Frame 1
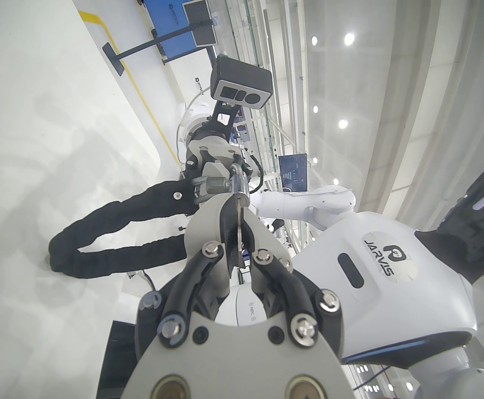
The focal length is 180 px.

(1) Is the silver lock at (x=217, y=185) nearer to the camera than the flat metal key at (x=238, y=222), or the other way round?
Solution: The flat metal key is in front.
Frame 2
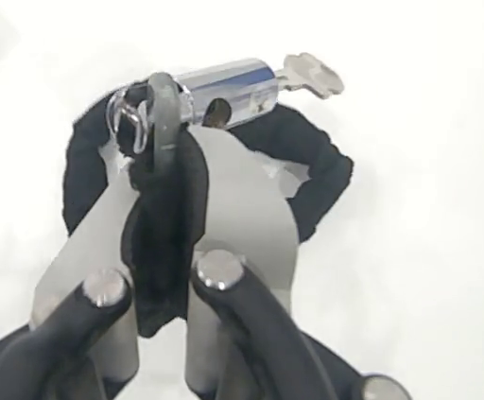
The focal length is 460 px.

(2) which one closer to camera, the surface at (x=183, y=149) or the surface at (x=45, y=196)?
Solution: The surface at (x=183, y=149) is the nearer one.
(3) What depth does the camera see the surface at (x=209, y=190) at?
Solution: Maybe 96 millimeters.
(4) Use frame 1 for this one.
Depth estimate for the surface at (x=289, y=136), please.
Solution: Looks like 5893 millimeters.
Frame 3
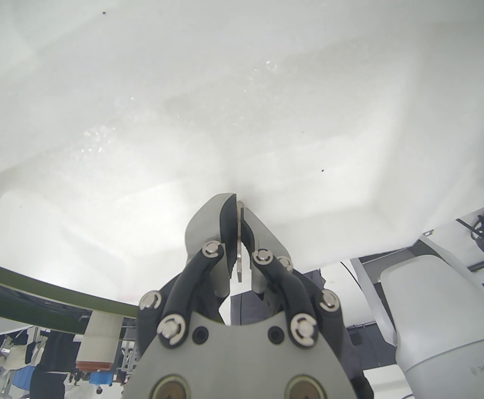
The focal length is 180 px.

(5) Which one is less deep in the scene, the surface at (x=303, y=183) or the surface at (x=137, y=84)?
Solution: The surface at (x=137, y=84) is in front.
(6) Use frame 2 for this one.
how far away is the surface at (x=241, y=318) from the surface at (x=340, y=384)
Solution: My estimate is 18 millimeters.
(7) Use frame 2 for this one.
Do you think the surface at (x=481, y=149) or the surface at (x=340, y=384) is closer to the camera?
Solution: The surface at (x=340, y=384) sits closer.
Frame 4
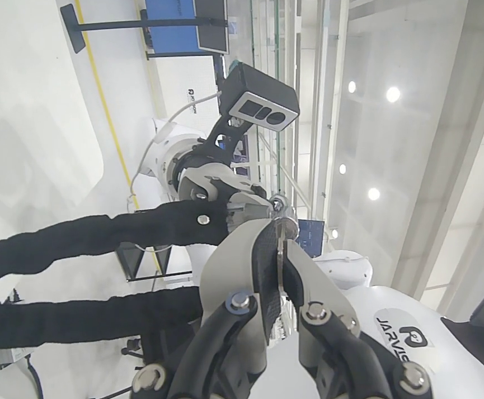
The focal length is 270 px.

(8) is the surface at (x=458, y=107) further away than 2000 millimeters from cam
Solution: Yep
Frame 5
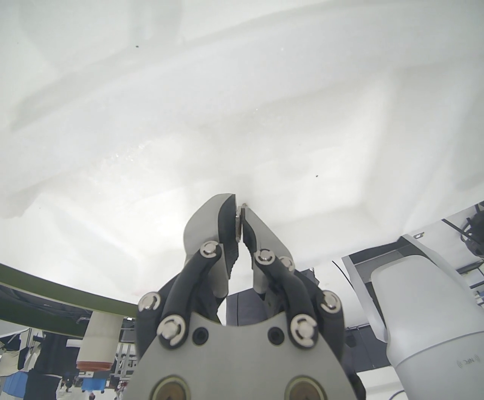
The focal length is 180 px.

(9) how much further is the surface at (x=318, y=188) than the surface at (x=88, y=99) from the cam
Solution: Estimated 54 millimeters.
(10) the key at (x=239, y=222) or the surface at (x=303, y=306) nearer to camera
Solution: The surface at (x=303, y=306).
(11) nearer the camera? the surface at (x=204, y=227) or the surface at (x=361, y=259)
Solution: Looks like the surface at (x=204, y=227).
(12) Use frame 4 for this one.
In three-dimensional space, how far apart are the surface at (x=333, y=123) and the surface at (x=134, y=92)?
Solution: I get 3611 millimeters.
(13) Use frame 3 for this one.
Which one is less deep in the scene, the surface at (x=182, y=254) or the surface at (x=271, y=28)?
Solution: The surface at (x=271, y=28), I think.
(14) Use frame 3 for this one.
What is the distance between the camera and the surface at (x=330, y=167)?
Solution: 117 millimeters, roughly.
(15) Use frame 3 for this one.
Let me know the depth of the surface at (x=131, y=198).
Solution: I'd say 126 millimeters.
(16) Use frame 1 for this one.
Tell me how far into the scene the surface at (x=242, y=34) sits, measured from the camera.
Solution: It's 4534 millimeters away.
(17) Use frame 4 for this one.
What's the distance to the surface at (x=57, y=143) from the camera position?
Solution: 478 millimeters, roughly.
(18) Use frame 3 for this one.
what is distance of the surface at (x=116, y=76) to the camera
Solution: The camera is 78 millimeters from the surface at (x=116, y=76).
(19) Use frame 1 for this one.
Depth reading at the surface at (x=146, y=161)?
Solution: Roughly 518 millimeters from the viewpoint.
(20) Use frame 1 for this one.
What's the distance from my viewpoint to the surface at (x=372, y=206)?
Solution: The depth is 4984 millimeters.
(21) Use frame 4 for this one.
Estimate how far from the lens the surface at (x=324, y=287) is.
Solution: 93 millimeters, roughly.
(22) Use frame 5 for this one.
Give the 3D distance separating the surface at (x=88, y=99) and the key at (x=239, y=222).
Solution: Close to 113 millimeters.
